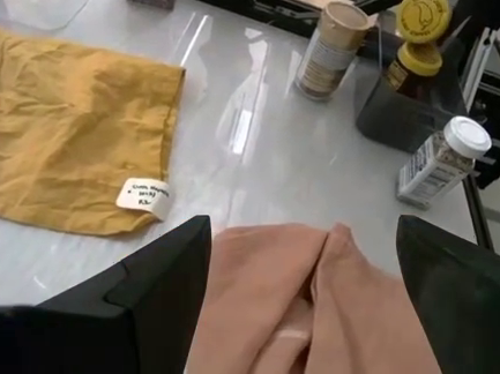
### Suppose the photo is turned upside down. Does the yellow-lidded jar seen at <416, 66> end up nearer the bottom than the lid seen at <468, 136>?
Yes

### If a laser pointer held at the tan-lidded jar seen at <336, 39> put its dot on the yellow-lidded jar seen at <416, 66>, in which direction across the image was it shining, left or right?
Right

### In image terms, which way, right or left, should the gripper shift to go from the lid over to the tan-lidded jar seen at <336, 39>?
Left

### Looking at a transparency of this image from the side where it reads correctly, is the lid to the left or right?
Right

